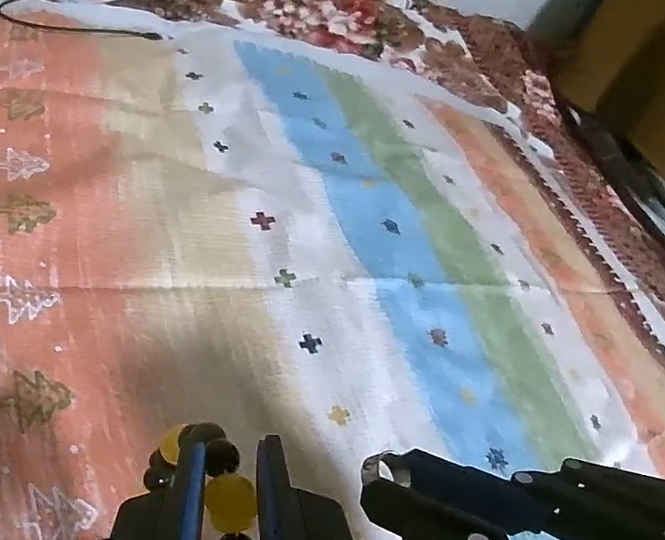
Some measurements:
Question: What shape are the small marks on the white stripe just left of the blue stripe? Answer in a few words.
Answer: Small plus signs or crosses

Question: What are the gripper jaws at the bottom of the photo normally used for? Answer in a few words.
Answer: Grasping and holding objects

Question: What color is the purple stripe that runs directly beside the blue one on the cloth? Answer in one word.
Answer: Green

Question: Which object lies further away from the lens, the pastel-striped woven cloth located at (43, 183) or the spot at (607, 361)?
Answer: The spot at (607, 361).

